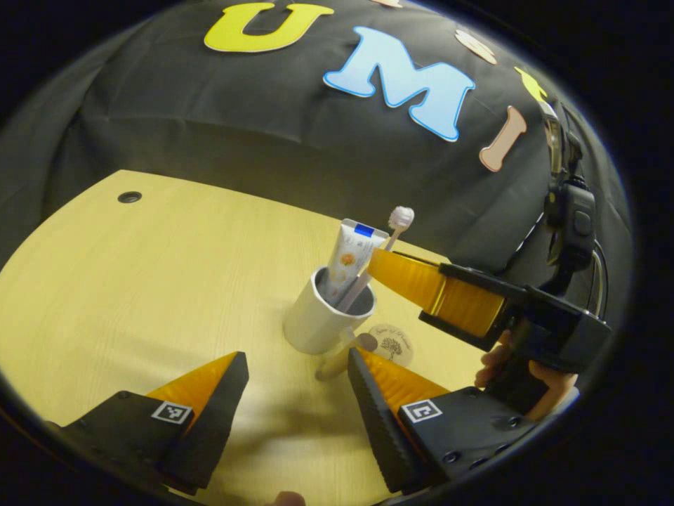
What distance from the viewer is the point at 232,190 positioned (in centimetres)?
51.6

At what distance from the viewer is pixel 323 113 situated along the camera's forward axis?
0.410 metres

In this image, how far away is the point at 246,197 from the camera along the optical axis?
1.708 feet

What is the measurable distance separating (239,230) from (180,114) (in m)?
0.368

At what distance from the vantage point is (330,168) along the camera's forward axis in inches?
20.31

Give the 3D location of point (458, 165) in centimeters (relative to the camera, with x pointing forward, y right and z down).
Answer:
(54.7, 37.0, -28.8)

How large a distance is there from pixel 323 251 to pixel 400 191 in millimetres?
304

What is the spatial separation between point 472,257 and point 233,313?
0.825 meters

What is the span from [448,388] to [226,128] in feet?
2.529

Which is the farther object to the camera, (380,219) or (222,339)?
(380,219)

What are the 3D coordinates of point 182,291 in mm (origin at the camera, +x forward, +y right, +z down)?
(249, -209, 59)

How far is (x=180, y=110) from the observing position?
322 millimetres

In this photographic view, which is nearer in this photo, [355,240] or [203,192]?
[355,240]

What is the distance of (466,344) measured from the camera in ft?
1.490

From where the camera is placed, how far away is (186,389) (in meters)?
0.073

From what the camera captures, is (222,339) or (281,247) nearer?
(222,339)

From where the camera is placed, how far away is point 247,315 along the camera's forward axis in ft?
0.899
